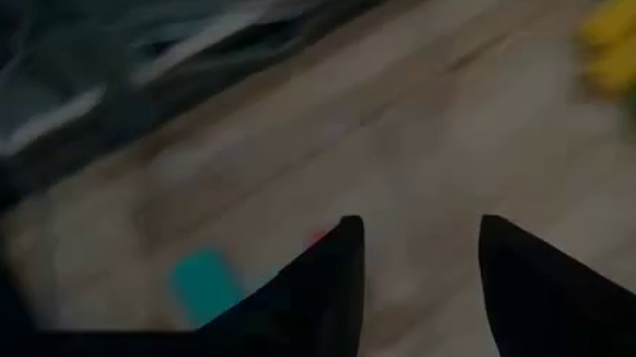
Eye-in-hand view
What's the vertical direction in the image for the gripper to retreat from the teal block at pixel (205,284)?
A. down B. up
B.

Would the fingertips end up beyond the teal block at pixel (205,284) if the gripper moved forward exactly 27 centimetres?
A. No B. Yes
B.

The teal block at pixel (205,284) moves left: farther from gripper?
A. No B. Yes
B.

